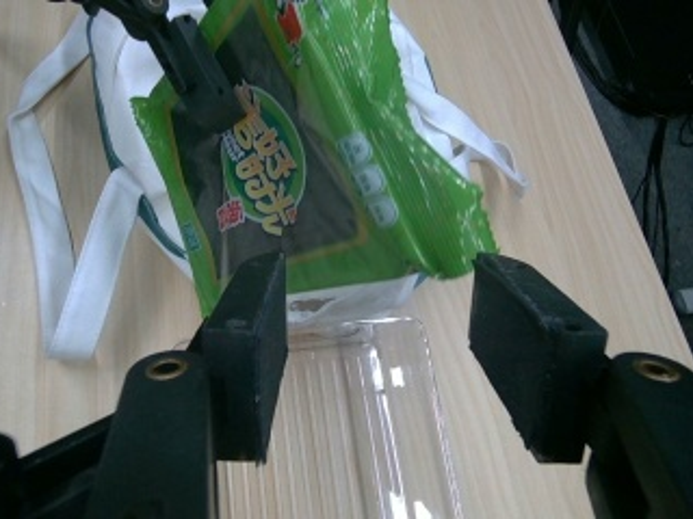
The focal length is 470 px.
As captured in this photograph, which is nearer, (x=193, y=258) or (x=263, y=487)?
(x=193, y=258)

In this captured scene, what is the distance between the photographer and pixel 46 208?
0.33m

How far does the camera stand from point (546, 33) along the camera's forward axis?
0.56 metres

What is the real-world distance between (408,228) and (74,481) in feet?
0.32

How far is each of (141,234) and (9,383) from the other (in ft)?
0.42

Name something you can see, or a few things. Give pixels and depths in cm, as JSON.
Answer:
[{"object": "bag", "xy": [315, 161], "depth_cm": 15.1}]

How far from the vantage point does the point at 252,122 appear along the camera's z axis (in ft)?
0.56

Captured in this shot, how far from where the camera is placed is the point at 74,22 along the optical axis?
1.271 ft

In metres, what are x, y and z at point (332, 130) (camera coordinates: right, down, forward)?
(-0.004, -0.038, 0.138)

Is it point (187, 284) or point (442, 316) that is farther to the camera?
point (442, 316)

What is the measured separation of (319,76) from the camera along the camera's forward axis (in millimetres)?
134

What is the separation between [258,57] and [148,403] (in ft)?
0.40

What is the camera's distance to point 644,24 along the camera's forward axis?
1.39 metres

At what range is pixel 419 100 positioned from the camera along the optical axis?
346 mm

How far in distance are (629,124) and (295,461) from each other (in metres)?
1.55

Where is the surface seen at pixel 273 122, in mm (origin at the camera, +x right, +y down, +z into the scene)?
(-25, -47, 160)

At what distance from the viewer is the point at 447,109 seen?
13.91 inches
